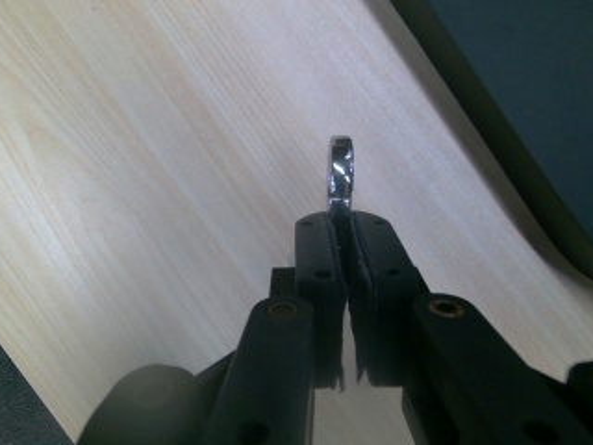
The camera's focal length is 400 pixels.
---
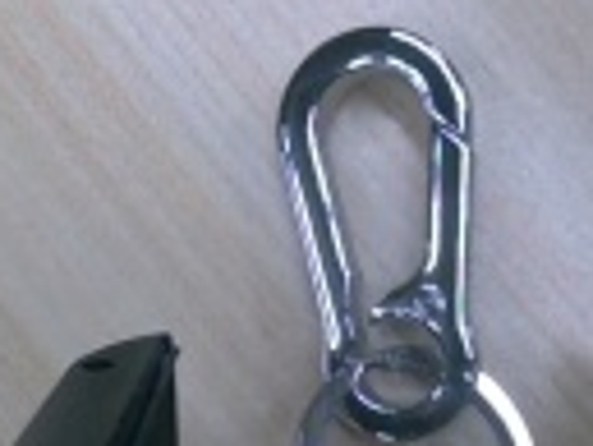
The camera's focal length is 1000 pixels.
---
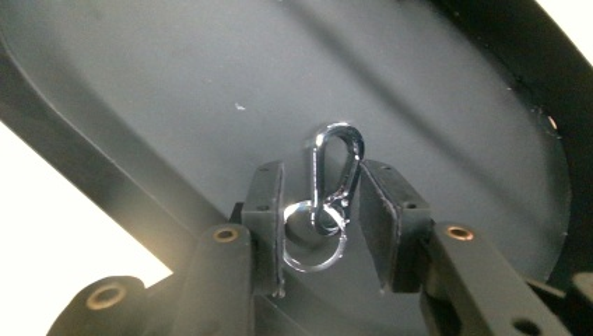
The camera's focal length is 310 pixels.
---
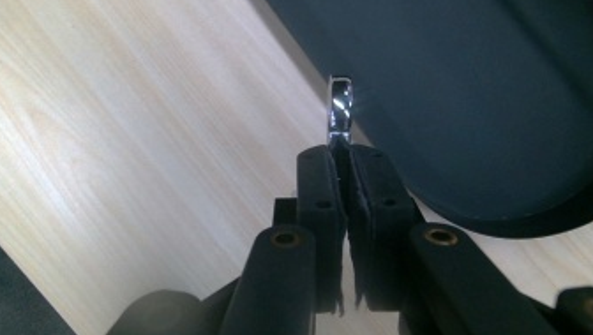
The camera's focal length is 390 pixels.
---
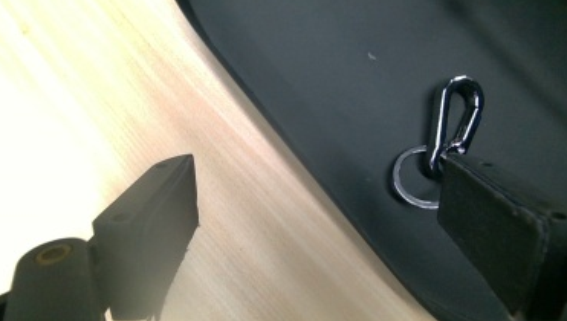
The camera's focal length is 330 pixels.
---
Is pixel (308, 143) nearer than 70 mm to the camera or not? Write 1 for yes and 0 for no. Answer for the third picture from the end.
0
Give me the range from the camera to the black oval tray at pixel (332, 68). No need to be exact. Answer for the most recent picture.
Estimated at 162 mm.
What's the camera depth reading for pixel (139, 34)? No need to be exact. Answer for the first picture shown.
That's 163 mm.
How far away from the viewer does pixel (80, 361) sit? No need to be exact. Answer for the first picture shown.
177 mm.
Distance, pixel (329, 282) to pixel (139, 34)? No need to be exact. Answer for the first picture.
I get 140 mm.
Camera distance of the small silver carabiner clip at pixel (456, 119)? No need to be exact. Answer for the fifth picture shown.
Its depth is about 158 mm.
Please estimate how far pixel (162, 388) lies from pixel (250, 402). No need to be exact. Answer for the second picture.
35 mm or so.
